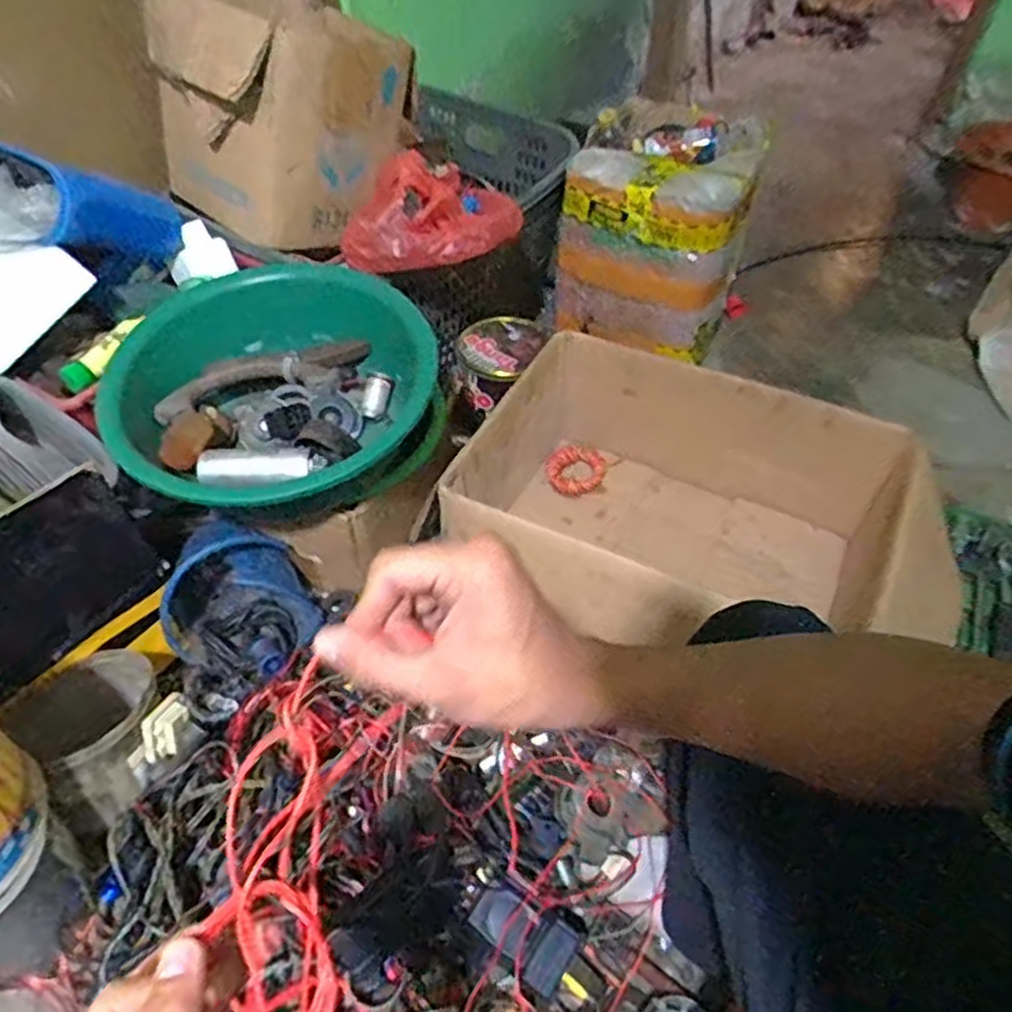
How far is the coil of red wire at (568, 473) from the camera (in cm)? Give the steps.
Edge pixels: (544, 469), (608, 469)
Physical size ~ 9.9 cm
Size in the image = 608 - 544 = 64 px
Focal length ~ 740 px
Depth = focal length * physical size / size in the image = 740 * 9.9 / 64 = 114.5 cm
